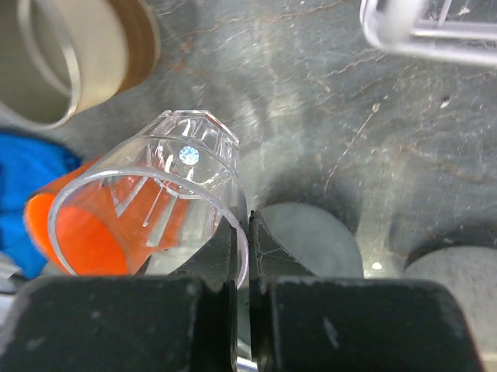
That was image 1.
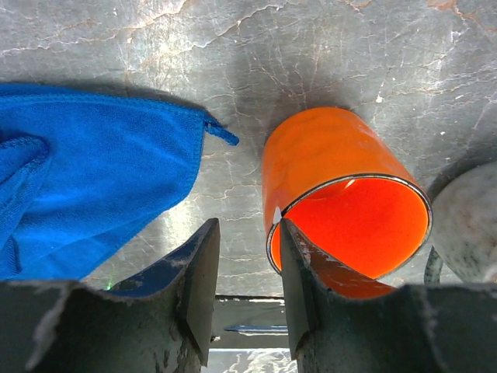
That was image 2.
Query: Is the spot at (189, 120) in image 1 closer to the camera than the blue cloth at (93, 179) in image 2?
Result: yes
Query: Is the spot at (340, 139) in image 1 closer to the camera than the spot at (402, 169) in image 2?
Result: no
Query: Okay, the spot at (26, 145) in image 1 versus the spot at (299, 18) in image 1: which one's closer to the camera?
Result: spot at (299, 18) in image 1
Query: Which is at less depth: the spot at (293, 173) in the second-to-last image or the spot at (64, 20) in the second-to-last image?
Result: spot at (64, 20) in the second-to-last image
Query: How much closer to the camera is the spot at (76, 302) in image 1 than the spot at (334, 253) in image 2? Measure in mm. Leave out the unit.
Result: 162
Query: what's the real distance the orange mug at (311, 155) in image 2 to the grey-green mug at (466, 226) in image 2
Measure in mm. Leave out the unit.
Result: 134
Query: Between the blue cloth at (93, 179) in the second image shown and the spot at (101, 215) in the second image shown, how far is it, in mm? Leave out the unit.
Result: 31
